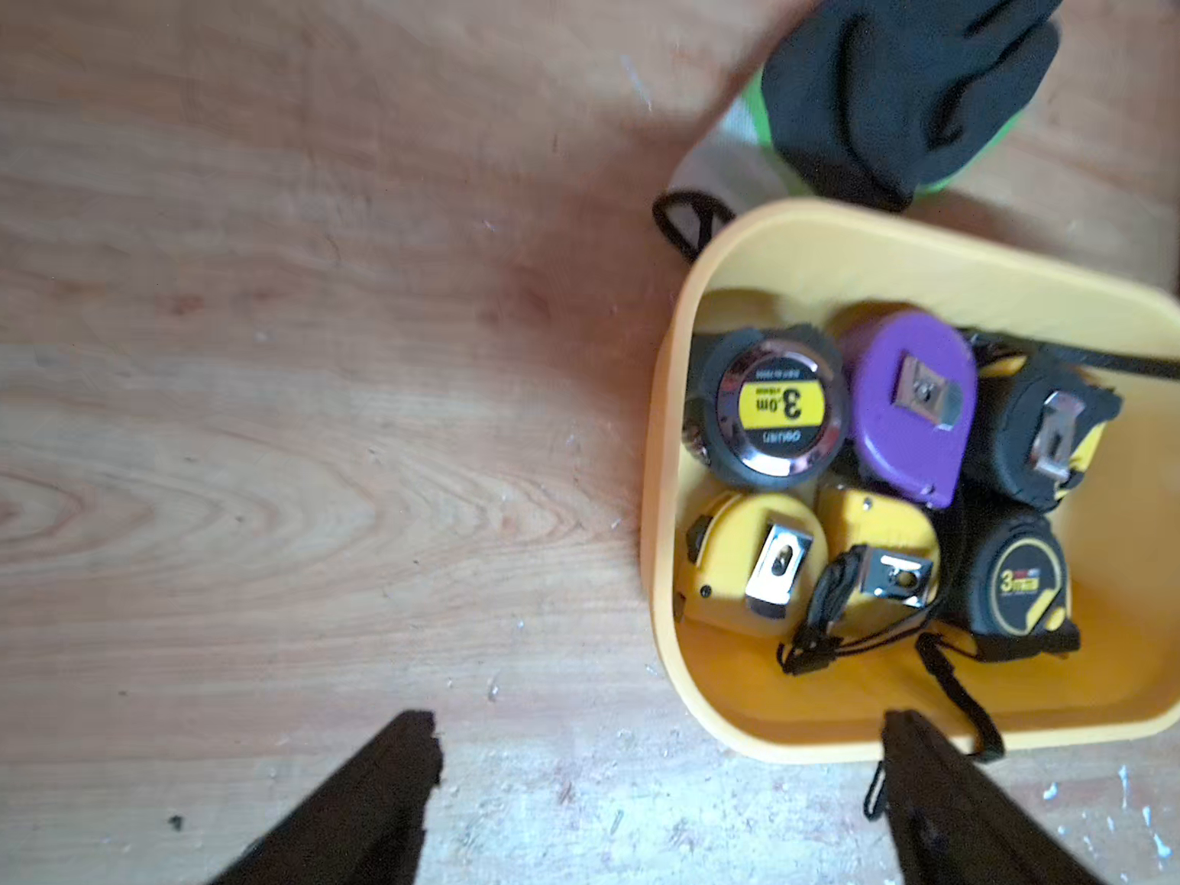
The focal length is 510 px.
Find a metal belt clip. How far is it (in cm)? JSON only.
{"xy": [1053, 444], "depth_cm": 23.3}
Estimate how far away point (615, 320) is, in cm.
21.7
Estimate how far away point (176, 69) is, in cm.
17.8
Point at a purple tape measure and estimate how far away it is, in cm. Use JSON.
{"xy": [911, 360], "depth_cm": 21.4}
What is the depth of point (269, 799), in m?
0.176
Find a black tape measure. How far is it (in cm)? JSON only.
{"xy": [763, 386], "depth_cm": 19.2}
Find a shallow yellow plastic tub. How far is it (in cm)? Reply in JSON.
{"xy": [809, 259], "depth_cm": 19.4}
